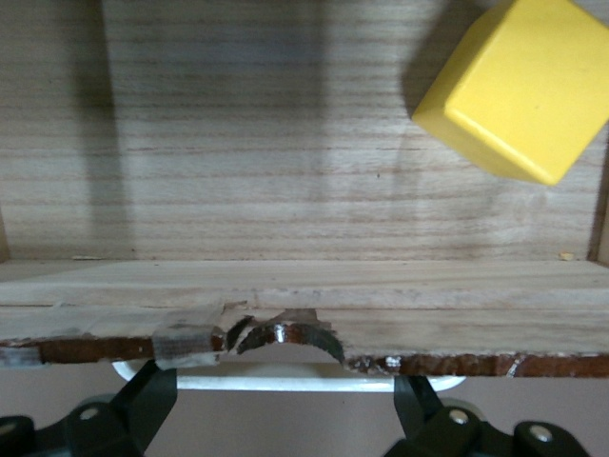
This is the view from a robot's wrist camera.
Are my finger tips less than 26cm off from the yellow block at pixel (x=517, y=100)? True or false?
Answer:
True
